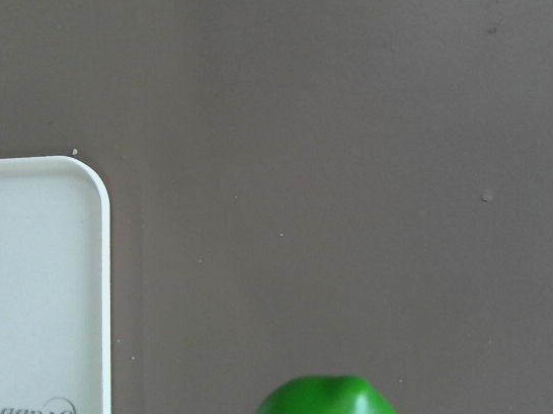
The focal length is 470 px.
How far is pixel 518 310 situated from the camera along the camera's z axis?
25.3 centimetres

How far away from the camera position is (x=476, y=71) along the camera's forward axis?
0.261 meters

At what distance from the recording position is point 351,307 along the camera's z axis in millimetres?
272

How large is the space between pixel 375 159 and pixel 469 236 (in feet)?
0.221

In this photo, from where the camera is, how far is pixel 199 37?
29.7 cm

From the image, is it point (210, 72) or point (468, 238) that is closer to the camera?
point (468, 238)

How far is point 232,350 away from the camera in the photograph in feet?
0.940

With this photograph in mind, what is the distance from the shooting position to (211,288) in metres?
0.291

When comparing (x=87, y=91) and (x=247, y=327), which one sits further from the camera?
(x=87, y=91)

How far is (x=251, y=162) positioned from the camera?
28.8 centimetres

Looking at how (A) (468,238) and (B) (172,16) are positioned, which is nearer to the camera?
(A) (468,238)

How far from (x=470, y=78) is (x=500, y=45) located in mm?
24

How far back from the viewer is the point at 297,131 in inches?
11.10

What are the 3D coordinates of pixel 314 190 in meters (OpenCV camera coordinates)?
(0.023, -0.010, 0.279)

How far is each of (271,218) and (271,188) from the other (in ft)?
0.059

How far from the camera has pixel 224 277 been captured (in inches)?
11.38

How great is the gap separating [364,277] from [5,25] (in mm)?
300

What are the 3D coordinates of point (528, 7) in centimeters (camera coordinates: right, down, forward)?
(13.9, -11.0, 25.6)

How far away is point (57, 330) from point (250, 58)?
0.217 meters

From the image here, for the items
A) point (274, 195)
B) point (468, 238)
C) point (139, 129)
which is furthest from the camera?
point (139, 129)

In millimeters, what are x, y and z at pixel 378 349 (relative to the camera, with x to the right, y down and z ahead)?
(58, 82, 268)

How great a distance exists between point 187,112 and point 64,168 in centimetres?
9.2

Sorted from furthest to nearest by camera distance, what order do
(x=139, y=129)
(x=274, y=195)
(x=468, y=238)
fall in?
(x=139, y=129), (x=274, y=195), (x=468, y=238)
